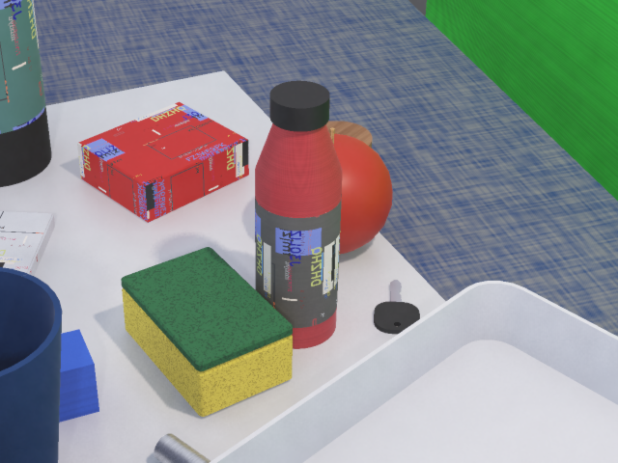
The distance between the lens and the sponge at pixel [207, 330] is 591mm.
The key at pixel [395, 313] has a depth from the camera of 661mm.
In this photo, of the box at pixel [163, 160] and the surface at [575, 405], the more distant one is the box at pixel [163, 160].
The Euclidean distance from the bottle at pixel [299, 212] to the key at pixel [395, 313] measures 108mm.
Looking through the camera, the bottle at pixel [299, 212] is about 587mm away.
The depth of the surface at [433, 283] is 695mm.
